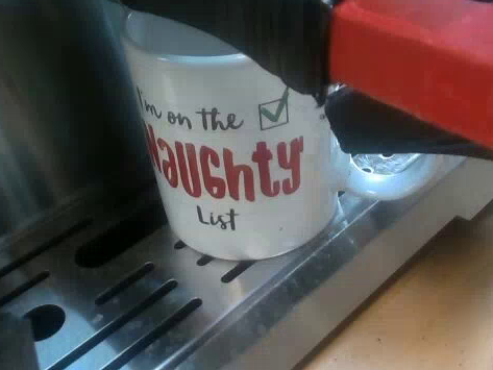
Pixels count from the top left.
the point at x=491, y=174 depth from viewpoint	0.338 metres.
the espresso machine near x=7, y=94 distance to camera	0.263 metres.
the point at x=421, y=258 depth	0.331 metres.
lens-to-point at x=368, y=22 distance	0.119 metres.
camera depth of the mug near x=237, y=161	0.229 metres.
